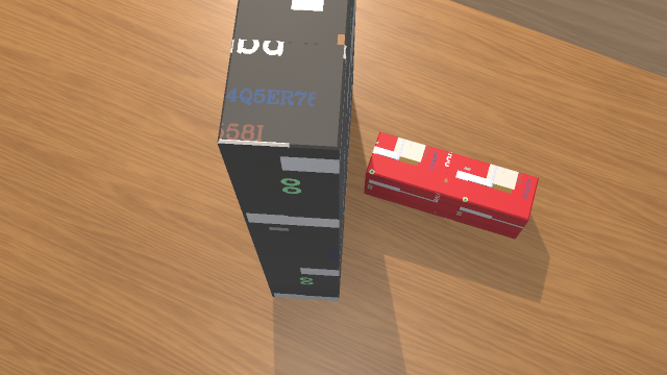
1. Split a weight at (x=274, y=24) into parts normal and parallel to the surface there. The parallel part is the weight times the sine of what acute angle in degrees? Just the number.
0
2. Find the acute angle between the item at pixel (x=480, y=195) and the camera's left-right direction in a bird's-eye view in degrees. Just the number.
18
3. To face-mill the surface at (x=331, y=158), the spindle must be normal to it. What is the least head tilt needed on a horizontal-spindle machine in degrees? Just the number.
0
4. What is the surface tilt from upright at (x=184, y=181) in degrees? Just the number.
90
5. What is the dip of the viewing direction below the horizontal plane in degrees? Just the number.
67
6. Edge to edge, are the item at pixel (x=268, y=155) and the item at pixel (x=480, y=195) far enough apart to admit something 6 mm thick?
Yes
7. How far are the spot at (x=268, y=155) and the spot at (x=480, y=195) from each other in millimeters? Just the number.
206
